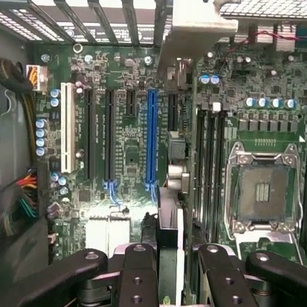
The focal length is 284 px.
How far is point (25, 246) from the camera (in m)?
0.223
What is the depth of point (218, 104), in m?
0.263
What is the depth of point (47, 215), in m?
0.279
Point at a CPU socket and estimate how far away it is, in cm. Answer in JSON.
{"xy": [260, 192], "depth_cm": 29.1}
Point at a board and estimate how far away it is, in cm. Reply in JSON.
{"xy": [264, 107], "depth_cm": 28.2}
